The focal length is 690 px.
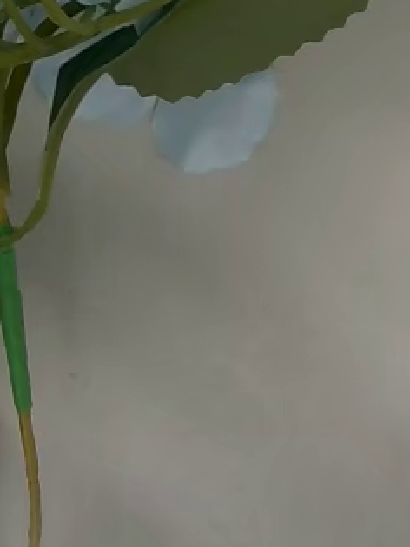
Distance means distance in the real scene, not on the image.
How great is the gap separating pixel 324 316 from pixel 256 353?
2.1 centimetres

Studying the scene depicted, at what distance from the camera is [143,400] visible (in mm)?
194

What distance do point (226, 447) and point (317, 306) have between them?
49 millimetres

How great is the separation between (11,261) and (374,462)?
0.369 ft

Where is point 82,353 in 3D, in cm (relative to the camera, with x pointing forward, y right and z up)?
(19.1, -3.3, -2.1)

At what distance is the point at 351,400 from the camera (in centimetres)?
18.8

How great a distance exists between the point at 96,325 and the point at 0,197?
43 millimetres

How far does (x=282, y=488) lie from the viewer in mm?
201

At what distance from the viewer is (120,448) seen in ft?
0.659

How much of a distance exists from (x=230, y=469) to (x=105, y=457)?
0.117 ft

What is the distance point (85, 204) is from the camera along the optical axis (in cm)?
17.4

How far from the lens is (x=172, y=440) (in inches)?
7.80

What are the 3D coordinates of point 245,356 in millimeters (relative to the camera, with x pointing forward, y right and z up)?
(186, 11, -22)

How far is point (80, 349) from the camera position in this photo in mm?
190

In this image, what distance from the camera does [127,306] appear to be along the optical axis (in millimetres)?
184

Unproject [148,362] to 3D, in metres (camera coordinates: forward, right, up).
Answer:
(0.190, -0.015, -0.023)

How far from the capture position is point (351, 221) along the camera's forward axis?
0.557 ft

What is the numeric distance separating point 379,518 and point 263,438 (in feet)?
0.134
